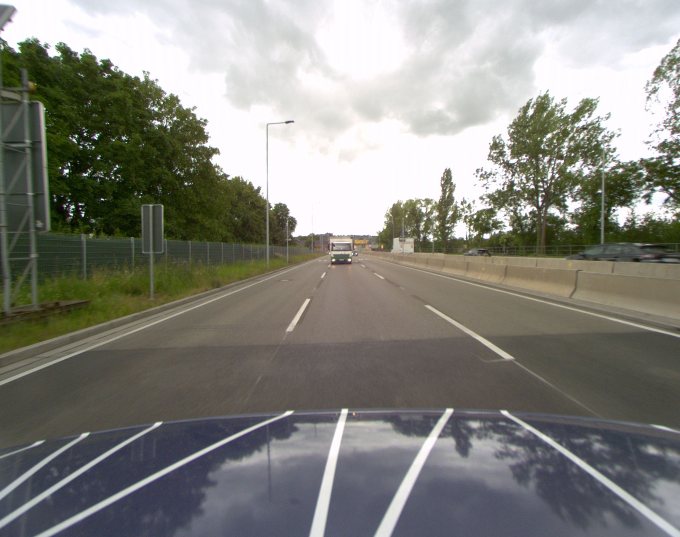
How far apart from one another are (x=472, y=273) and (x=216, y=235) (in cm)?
1937

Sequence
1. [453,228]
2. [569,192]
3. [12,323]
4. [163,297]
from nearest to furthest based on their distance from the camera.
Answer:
[12,323], [163,297], [569,192], [453,228]

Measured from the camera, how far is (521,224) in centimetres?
4475

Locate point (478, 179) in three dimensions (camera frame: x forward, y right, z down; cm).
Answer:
(4426, 2016, -1300)

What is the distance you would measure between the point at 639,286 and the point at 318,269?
70.7 ft

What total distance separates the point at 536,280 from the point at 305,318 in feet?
24.2

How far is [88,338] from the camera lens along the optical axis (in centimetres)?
611

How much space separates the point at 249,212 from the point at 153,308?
1702 inches

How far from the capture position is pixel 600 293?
7.33 metres

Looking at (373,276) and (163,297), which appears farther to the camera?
(373,276)

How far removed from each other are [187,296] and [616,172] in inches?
1533

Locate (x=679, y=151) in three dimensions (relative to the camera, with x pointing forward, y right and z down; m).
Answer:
(23.50, 26.68, -9.20)

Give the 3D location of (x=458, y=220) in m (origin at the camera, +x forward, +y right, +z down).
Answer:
(71.26, 27.63, -11.20)

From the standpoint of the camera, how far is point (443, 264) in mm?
18557

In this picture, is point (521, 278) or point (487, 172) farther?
point (487, 172)

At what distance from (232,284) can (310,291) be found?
14.1ft

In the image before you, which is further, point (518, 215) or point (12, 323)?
point (518, 215)

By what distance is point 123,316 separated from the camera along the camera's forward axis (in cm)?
765

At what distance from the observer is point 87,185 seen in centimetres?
1639

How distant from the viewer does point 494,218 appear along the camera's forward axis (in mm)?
56488

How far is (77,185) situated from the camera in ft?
52.7

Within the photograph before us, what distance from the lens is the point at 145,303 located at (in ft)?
32.0

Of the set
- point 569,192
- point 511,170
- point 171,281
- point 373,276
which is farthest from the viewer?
point 511,170
